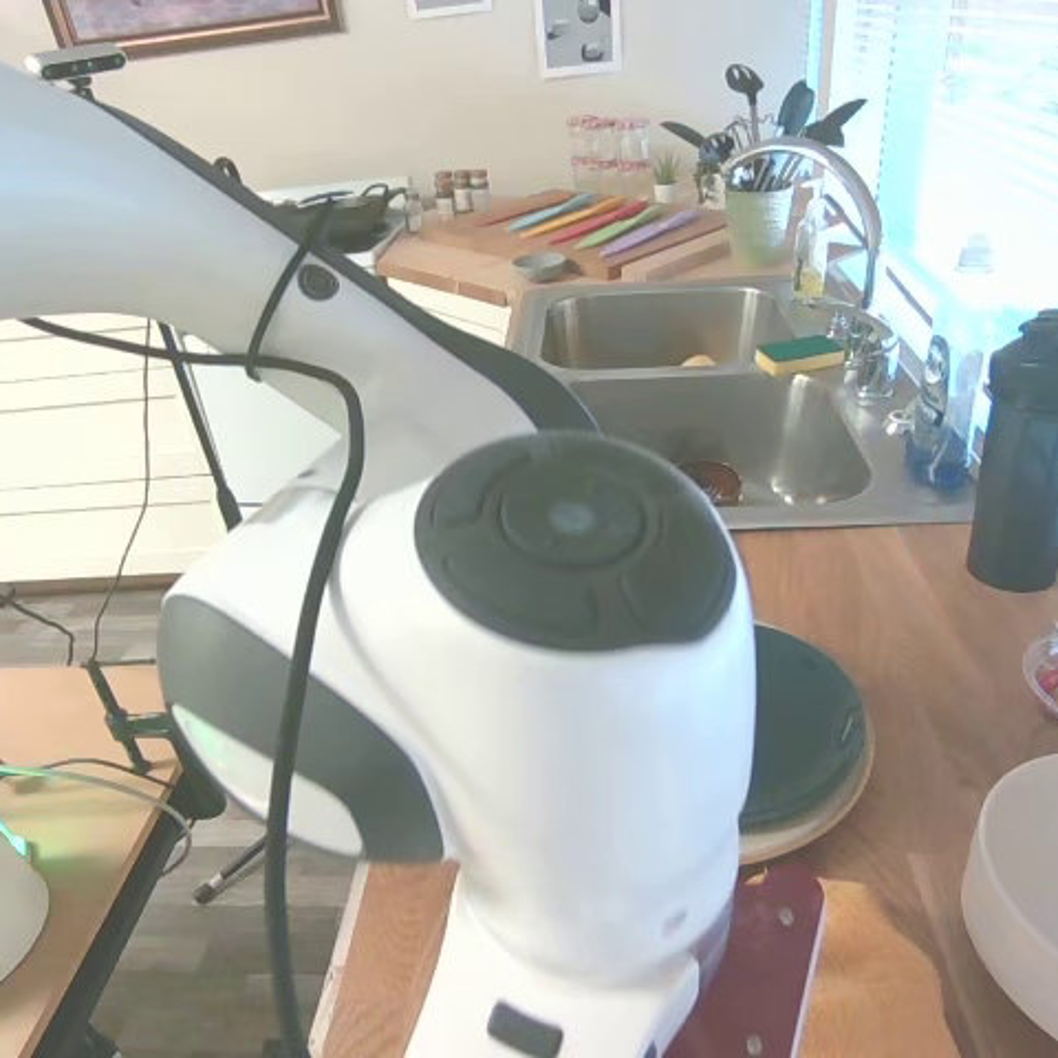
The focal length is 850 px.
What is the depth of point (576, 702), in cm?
17.2
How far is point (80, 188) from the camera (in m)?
0.28
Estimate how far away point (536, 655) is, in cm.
17.2
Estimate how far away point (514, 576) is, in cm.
17.4
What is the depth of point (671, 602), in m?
0.17
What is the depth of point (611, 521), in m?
0.19
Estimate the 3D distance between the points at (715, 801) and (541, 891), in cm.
5.3
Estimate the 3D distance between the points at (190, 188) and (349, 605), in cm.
17.7
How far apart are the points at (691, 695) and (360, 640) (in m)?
0.08
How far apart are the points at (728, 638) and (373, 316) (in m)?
0.19
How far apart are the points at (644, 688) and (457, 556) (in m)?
0.05
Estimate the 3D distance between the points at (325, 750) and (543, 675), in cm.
6.8
